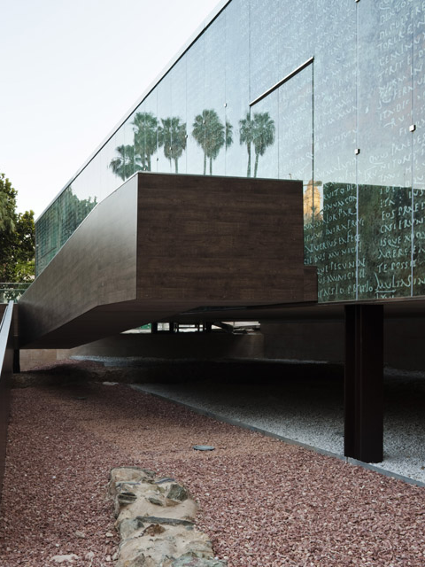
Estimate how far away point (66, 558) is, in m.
4.219
